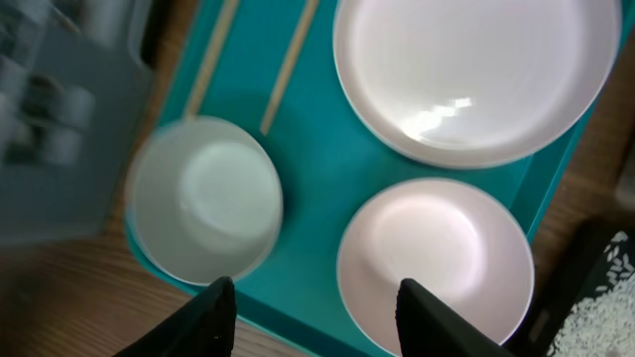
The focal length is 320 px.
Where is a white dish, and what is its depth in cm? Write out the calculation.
Pixel: (433, 233)
Edges: (338, 274), (531, 254)
Span in pixels = √((531 - 338)² + (274 - 254)²) = 194 px
Actual span ≈ 11.8 cm
Distance from the camera = focal length · actual span / span in pixels = 320 · 11.8 / 194 = 19.5 cm
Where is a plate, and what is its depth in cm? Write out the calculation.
Pixel: (203, 191)
Edges: (128, 218), (279, 184)
Span in pixels = √((279 - 128)² + (218 - 184)²) = 155 px
Actual span ≈ 11.0 cm
Distance from the camera = focal length · actual span / span in pixels = 320 · 11.0 / 155 = 22.7 cm
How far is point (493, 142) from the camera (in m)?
0.212
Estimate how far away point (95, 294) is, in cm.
27.8
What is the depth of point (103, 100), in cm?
25.7
